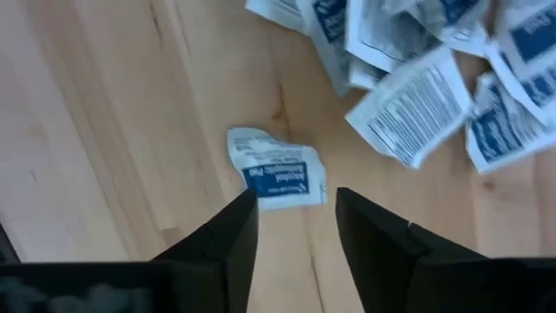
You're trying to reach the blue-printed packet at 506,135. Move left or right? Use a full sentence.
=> Horizontally, the blue-printed packet at 506,135 is offset from the gripper to the right.
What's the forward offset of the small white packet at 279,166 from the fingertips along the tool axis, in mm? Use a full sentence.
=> Only counting the approach direction, the small white packet at 279,166 is forward of the fingertip plane by 47mm.
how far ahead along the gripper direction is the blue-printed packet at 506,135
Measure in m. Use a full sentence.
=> The remaining forward travel before the fingers are even with the blue-printed packet at 506,135 is 0.043m.
